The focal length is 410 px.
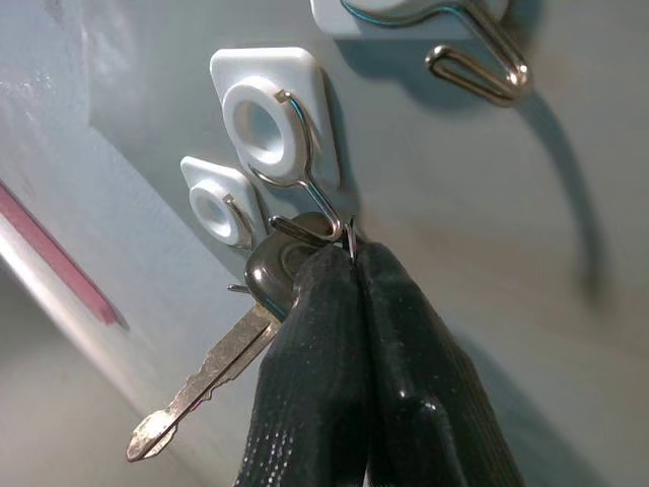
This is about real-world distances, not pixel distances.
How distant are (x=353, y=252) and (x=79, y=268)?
54.5cm

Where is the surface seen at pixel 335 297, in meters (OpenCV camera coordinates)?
(0.002, 0.010, 0.072)

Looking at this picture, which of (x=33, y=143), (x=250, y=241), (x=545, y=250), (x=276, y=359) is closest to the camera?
(x=276, y=359)

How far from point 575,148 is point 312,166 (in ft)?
0.221

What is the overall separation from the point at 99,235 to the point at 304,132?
313 mm

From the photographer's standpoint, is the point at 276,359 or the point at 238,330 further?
the point at 238,330

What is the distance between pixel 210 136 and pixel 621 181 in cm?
12.9

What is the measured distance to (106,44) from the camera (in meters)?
0.167

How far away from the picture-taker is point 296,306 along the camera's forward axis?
0.074 metres

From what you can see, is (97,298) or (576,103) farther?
(97,298)

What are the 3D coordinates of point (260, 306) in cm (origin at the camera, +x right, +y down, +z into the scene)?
(-1.7, 1.8, 10.8)

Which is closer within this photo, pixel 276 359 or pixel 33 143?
pixel 276 359

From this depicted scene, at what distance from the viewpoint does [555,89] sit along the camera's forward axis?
72 mm

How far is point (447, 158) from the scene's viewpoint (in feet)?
0.306

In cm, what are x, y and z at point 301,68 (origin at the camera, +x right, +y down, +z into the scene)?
(-0.6, -4.2, 10.0)

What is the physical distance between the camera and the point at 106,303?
0.544 meters

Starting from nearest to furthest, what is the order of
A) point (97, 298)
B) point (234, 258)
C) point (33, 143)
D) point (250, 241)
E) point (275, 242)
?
point (275, 242) < point (250, 241) < point (234, 258) < point (33, 143) < point (97, 298)

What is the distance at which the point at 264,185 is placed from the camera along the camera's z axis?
147 millimetres

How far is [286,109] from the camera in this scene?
0.106 m

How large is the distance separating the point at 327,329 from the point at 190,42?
10.6 centimetres

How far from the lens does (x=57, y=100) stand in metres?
0.248

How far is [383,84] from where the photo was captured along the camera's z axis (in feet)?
0.303
